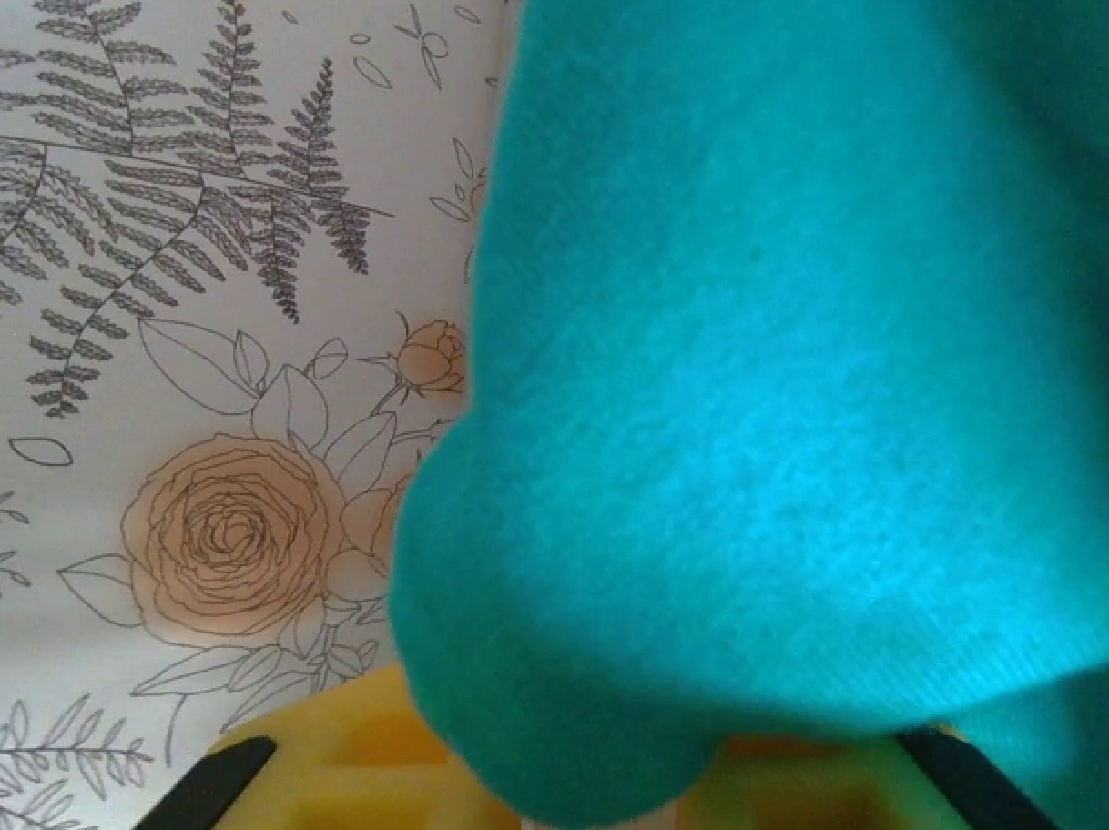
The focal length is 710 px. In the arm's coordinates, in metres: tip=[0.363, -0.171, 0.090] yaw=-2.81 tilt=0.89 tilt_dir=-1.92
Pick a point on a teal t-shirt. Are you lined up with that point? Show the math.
Teal t-shirt: pixel (793, 465)
Where the gripper would land if lowered straight down: (584, 653)
Offset right in the picture: about -0.012 m, after correcting for the viewing angle (in raw pixels, the point is right of the landing spot)
Offset up in the picture: about 0.021 m
Picture right, in the arm's axes = (cos(yaw), sin(yaw)) = (cos(-2.81), sin(-2.81)) = (-0.946, -0.326)
Picture up, in the arm's axes = (-sin(yaw), cos(yaw)) = (0.326, -0.946)
Move = offset right * picture right + offset up * picture up = -0.012 * (-0.946, -0.326) + 0.021 * (0.326, -0.946) = (0.018, -0.016) m
New position = tip + move = (0.363, -0.171) + (0.018, -0.016) = (0.381, -0.187) m
Length of the move = sqrt(0.018^2 + (-0.016)^2) = 0.024 m
Lined up (within 0.02 m)? 0.024 >= 0.02, so no
